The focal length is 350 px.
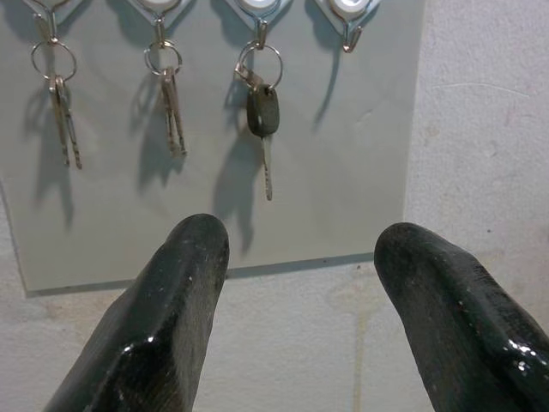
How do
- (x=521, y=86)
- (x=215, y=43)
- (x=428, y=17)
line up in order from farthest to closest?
(x=521, y=86), (x=428, y=17), (x=215, y=43)

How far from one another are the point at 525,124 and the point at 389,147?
14.7 cm

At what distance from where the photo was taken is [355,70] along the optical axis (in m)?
0.269

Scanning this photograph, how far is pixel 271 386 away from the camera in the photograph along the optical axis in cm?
37.5

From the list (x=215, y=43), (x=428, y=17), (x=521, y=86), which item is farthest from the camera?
(x=521, y=86)

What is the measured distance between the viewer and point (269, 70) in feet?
0.829

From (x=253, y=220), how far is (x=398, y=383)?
0.287 m

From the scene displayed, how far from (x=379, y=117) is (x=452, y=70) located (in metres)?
0.077

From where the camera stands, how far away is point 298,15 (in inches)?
9.60

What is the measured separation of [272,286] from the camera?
0.330 meters

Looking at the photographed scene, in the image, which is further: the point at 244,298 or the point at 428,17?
the point at 244,298

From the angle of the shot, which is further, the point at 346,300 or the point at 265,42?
the point at 346,300

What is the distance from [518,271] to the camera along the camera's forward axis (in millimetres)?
402

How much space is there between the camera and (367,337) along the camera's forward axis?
382mm

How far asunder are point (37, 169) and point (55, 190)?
0.72 inches

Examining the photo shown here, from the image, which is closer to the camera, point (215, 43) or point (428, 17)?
point (215, 43)

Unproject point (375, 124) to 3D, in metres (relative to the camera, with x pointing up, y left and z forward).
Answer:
(0.068, -0.081, 0.291)

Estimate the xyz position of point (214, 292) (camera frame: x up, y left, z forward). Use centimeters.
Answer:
(-2.2, 1.6, 9.0)

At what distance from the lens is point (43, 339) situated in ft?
0.977

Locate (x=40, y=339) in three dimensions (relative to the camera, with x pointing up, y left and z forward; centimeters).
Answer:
(-11.4, 20.2, 29.7)

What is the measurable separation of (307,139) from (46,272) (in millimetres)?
232

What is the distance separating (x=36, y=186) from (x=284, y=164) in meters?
0.181

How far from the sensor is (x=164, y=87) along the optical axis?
9.44 inches
